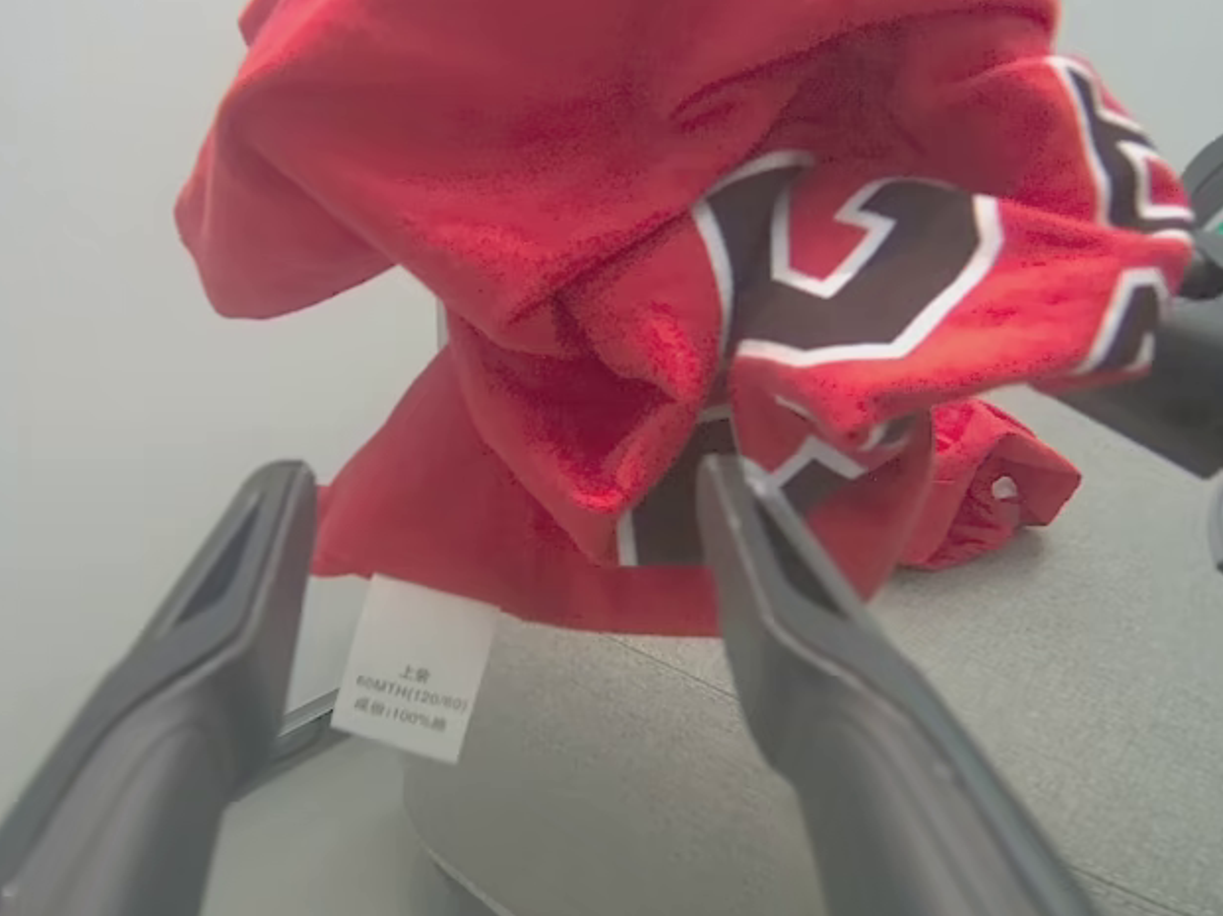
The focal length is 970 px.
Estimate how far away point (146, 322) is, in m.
0.700
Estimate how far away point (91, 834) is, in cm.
6.1
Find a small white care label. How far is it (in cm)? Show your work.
Position in the image: (416, 666)
Endpoints: (396, 748), (440, 593)
Size in the image = sqrt((440 - 396)^2 + (748 - 593)^2) = 161 px
True size: about 2.7 cm
Distance from the camera = focal length * true size / size in the image = 970 * 2.7 / 161 = 16.3 cm
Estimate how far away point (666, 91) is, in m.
0.130
